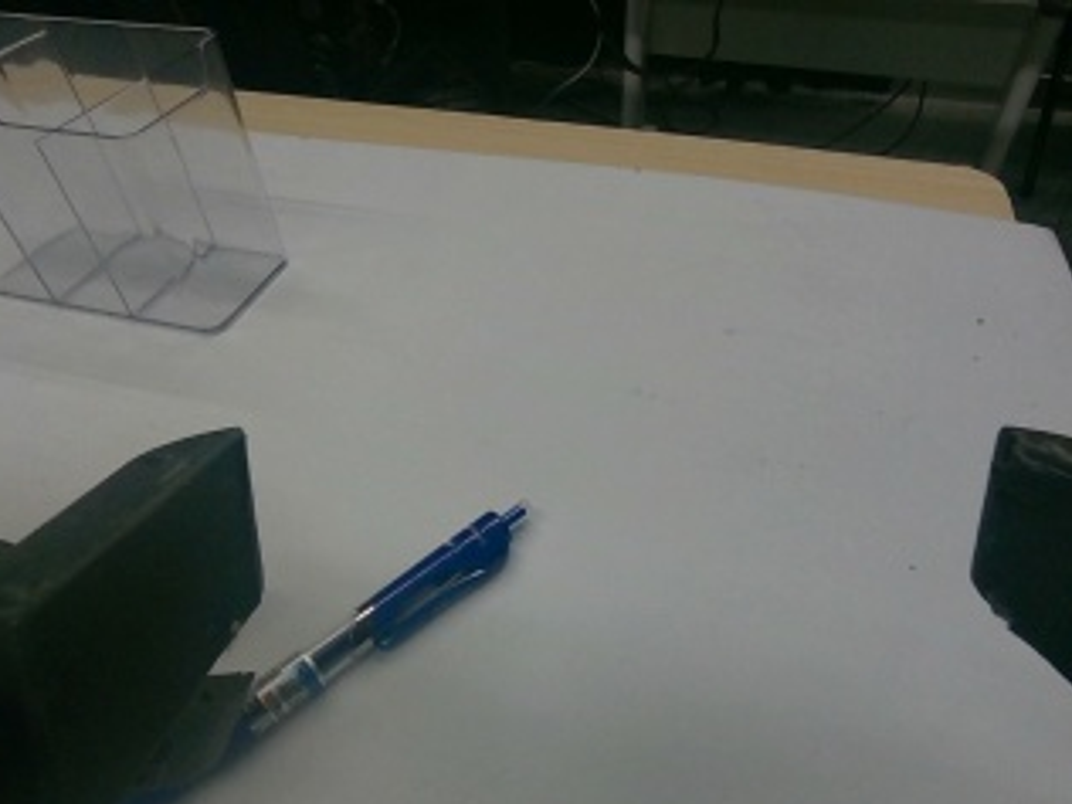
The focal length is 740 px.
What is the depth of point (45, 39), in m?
0.292
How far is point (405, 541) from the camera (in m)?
0.228
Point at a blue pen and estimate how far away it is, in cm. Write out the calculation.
Location: (463, 564)
Edge pixels: (245, 718), (524, 519)
Apparent size = √((524 - 245)² + (718 - 519)²) = 343 px
Physical size ≈ 9.4 cm
Depth = focal length × physical size / apparent size = 740 × 9.4 / 343 = 20.3 cm
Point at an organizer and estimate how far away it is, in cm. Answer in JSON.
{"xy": [59, 154], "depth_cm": 25.6}
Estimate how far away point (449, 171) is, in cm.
39.5
